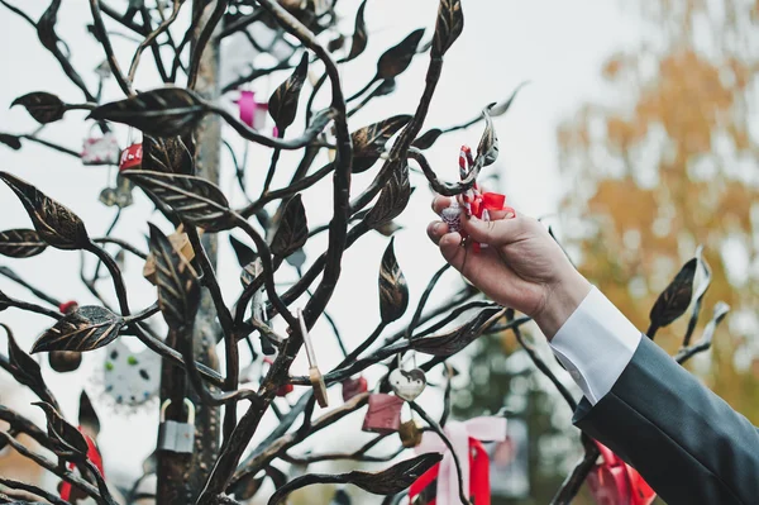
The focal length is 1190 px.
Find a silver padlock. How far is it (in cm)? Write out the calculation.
Location: (177, 430)
Edge pixels: (175, 451), (185, 399)
Apparent size = √((185 − 175)² + (451 − 399)²) = 53 px
Actual size ≈ 5.1 cm
Distance from the camera = focal length × actual size / apparent size = 1190 × 5.1 / 53 = 114.5 cm
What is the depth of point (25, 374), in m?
1.080
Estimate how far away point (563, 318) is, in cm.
114.5
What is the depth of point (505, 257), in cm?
110.4
